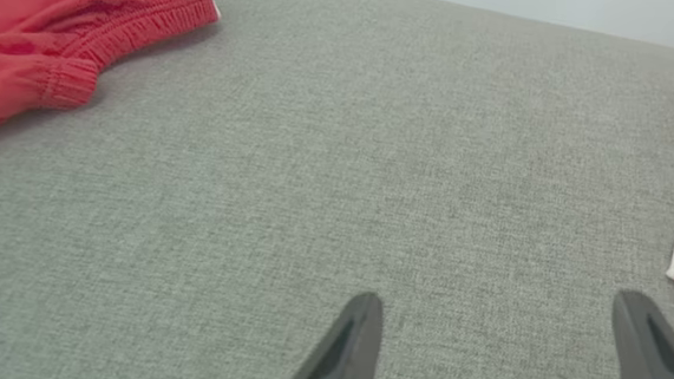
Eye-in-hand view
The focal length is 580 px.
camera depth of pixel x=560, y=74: 325 millimetres
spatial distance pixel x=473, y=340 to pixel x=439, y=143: 108 millimetres
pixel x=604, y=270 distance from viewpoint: 192 millimetres
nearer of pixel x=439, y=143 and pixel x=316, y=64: pixel x=439, y=143
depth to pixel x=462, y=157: 250 millimetres
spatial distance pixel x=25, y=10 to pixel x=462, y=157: 217 millimetres
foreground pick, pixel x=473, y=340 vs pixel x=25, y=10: pixel x=473, y=340
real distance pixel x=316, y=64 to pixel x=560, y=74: 136 millimetres
